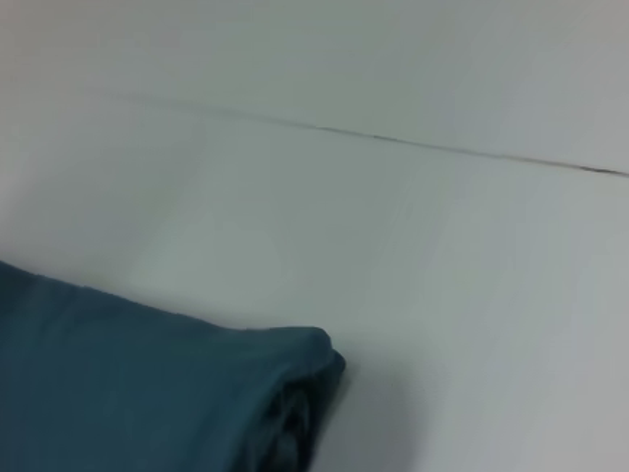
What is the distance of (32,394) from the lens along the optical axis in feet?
1.336

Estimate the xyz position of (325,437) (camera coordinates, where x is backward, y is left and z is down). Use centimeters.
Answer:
(-35.7, -0.4, 8.2)

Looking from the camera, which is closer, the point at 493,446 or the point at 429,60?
the point at 493,446

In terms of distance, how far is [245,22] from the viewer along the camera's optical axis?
57.0 centimetres

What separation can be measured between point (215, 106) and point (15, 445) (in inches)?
8.98

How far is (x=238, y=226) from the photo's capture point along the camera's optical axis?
1.476 feet

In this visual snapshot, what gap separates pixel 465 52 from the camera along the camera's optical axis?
487 millimetres

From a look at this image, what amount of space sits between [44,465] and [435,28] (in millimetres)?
316

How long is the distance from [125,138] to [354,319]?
8.39 inches

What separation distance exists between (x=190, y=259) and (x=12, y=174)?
16.2 centimetres

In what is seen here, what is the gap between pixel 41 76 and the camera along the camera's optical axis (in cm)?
60.3

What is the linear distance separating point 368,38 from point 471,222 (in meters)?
0.162

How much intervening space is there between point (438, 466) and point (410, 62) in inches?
9.61

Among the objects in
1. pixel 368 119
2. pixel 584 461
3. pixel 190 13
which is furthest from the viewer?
pixel 190 13

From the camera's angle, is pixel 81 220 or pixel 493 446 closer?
pixel 493 446

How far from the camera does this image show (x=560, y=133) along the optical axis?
429 millimetres

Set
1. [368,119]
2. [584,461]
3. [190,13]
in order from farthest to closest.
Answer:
[190,13] > [368,119] > [584,461]

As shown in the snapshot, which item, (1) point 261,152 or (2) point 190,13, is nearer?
(1) point 261,152

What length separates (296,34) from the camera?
0.545 metres

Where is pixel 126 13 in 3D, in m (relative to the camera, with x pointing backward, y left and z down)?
(-0.623, 0.133, -0.158)

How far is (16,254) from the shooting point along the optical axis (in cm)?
48.5

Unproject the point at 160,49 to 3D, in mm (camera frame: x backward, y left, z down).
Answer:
(-579, 102, -123)

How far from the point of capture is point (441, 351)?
368 mm
